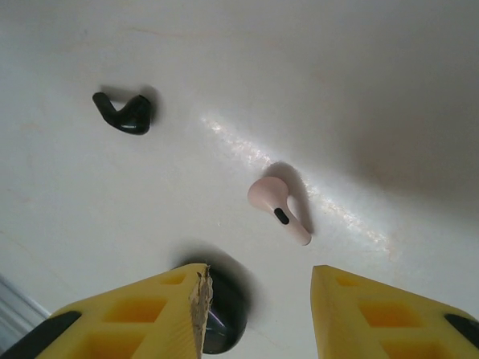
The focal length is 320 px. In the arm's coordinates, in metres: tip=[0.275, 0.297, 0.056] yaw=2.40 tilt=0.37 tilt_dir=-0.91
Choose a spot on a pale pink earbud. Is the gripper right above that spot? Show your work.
Pale pink earbud: at (268, 193)
Going straight down, the gripper lands at: (290, 221)
Error right in the picture ≈ -0.008 m
Error up in the picture ≈ 0.012 m
Picture right, in the arm's axes = (cos(yaw), sin(yaw)) = (cos(2.40), sin(2.40)) = (-0.737, 0.675)
Picture up, in the arm's axes = (-sin(yaw), cos(yaw)) = (-0.675, -0.737)
Move = error right × picture right + error up × picture up = -0.008 × (-0.737, 0.675) + 0.012 × (-0.675, -0.737) = (-0.002, -0.014) m
Goal = tip + move = (0.275, 0.297) + (-0.002, -0.014) = (0.273, 0.283) m
Distance to move = √((-0.002)² + (-0.014)²) = 0.014 m
Lined up (within 0.02 m)? 0.014 < 0.02, so yes
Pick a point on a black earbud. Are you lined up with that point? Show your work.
Black earbud: at (131, 120)
Going straight down, the gripper lands at: (290, 221)
Error right in the picture ≈ -0.067 m
Error up in the picture ≈ 0.035 m
Picture right, in the arm's axes = (cos(yaw), sin(yaw)) = (cos(2.40), sin(2.40)) = (-0.737, 0.675)
Picture up, in the arm's axes = (-sin(yaw), cos(yaw)) = (-0.675, -0.737)
Move = error right × picture right + error up × picture up = -0.067 × (-0.737, 0.675) + 0.035 × (-0.675, -0.737) = (0.026, -0.071) m
Goal = tip + move = (0.275, 0.297) + (0.026, -0.071) = (0.301, 0.226) m
Distance to move = √(0.026² + (-0.071)²) = 0.076 m
Lined up (within 0.02 m)? 0.076 ≥ 0.02, so no
